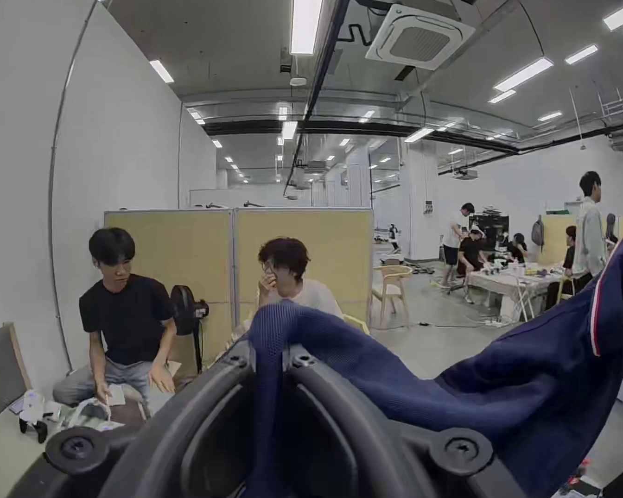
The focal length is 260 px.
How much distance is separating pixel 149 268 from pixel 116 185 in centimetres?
82.0

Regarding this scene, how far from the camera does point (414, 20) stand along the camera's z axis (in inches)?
73.16

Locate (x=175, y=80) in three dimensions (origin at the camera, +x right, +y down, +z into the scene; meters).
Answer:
(-3.449, -4.487, 5.345)

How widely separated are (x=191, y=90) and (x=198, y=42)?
2043mm

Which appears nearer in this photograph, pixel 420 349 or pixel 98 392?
pixel 98 392

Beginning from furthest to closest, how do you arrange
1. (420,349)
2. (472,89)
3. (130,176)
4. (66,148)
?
(472,89) > (420,349) > (130,176) > (66,148)

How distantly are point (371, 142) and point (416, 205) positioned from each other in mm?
2205

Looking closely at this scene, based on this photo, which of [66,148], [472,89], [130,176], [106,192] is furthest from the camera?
[472,89]

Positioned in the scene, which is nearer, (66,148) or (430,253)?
(66,148)

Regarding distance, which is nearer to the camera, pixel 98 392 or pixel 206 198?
pixel 98 392

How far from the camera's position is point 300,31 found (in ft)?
7.35

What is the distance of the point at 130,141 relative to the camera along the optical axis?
1888mm

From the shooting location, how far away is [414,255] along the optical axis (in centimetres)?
739.3

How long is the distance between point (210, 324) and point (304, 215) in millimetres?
1033

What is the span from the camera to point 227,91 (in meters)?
6.20

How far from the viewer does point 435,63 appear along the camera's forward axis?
8.524ft

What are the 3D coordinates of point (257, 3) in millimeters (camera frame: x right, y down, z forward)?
(-752, -4382, 3251)

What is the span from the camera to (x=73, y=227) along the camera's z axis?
122.9 centimetres

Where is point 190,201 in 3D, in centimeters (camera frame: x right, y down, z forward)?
(-180.6, -70.4, 361.0)

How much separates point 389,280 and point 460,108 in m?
6.96

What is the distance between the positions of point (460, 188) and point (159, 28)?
915.1cm

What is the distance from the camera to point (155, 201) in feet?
8.21

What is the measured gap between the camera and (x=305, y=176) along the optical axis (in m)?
6.83
